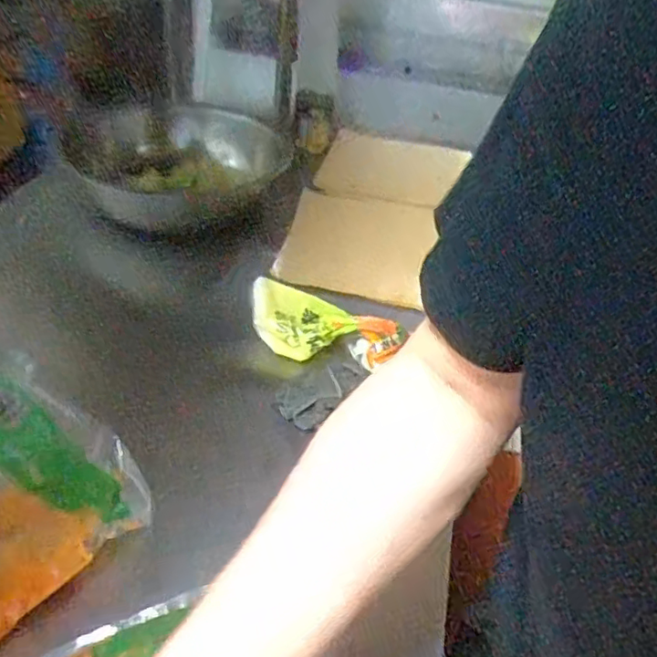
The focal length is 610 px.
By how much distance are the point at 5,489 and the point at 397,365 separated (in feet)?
1.24

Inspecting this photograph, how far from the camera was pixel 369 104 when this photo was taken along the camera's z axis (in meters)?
1.44

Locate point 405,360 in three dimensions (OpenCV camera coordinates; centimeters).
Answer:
(5.0, 2.1, 39.3)

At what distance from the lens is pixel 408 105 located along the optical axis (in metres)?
1.50

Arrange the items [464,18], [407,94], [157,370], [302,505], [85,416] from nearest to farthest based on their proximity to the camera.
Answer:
[302,505], [85,416], [157,370], [464,18], [407,94]

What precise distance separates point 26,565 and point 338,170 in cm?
103.4

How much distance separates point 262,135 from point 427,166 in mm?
391

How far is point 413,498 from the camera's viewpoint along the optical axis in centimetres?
36.1

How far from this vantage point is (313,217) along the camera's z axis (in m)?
1.15

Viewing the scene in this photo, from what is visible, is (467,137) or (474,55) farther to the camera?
(467,137)

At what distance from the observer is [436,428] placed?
0.38 metres

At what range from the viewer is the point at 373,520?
1.168 feet

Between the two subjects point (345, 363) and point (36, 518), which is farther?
point (345, 363)

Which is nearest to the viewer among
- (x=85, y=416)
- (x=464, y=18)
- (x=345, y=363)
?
(x=85, y=416)

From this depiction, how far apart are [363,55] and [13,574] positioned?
3.650ft

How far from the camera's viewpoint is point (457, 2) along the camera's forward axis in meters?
1.23

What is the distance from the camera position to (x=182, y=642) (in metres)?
0.30

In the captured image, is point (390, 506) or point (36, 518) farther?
point (36, 518)

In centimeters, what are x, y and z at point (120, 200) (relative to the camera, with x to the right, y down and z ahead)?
(-31.3, -19.3, 91.8)

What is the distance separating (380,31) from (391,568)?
110.9cm

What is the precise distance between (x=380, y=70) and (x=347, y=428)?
1.14 metres

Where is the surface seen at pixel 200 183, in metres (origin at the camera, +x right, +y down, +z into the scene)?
(-0.232, -0.262, 1.101)

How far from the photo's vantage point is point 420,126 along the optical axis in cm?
158.5
